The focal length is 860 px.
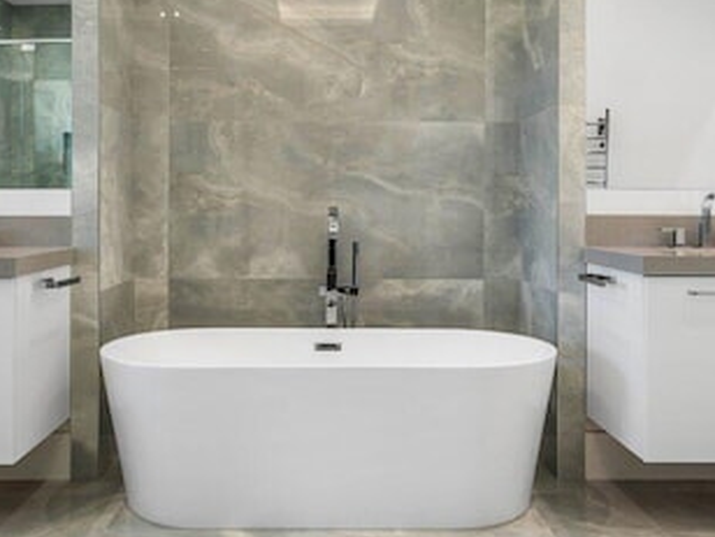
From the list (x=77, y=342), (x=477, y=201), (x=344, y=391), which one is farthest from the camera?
(x=477, y=201)

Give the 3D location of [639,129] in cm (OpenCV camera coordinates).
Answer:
(114, -57, 346)

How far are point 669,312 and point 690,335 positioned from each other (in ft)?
0.33

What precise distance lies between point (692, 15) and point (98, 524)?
117 inches

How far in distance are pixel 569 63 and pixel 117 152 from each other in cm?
184

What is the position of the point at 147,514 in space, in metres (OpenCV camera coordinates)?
(-0.70, 0.82, 2.92)

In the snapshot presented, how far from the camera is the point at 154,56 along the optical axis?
12.3ft

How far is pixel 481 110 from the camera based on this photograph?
12.6 ft

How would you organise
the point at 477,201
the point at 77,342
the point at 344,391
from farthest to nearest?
the point at 477,201 → the point at 77,342 → the point at 344,391

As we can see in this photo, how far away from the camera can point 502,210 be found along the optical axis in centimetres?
388

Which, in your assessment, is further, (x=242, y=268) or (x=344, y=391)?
(x=242, y=268)

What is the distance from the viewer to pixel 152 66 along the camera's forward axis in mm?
3753

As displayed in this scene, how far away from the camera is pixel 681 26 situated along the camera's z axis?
3.47 metres

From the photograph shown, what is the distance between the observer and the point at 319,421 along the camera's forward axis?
280cm

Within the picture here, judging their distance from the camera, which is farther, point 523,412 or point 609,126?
point 609,126

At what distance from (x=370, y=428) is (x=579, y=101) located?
58.9 inches

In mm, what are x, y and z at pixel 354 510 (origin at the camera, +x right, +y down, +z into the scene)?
(-12, 787, 2864)

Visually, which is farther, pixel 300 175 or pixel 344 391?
pixel 300 175

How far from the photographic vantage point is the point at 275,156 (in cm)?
384

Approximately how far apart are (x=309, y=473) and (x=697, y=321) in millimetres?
1354

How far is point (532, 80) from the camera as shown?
3665mm

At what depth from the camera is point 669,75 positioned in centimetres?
348

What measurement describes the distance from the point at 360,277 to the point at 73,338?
1.27 m
